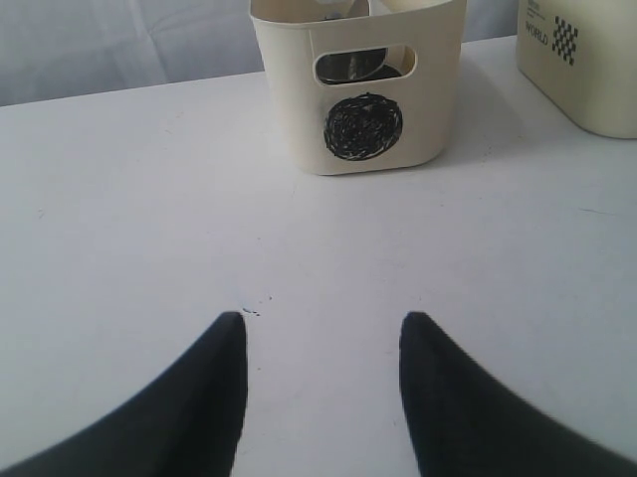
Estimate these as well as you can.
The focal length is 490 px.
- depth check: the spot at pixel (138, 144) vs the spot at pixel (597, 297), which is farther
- It's the spot at pixel (138, 144).
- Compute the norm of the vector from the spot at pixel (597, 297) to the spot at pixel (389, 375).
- Straight line: 13.8 cm.
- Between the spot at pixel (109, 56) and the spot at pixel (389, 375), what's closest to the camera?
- It's the spot at pixel (389, 375).
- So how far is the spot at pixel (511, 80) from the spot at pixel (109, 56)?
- Roughly 52.3 cm.
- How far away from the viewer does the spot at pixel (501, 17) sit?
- I'd say 66.5 cm.
